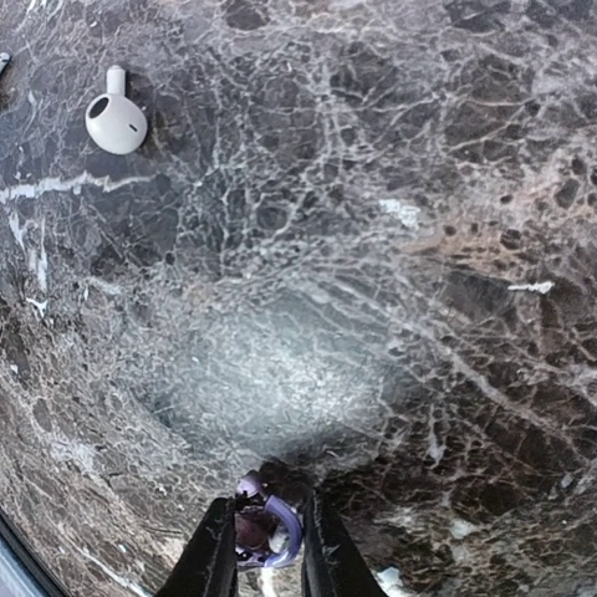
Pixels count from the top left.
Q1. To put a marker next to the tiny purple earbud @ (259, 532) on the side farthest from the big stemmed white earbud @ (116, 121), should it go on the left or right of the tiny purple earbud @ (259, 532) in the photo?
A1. Right.

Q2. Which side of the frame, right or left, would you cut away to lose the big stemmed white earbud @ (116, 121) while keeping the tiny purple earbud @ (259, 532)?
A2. Left.

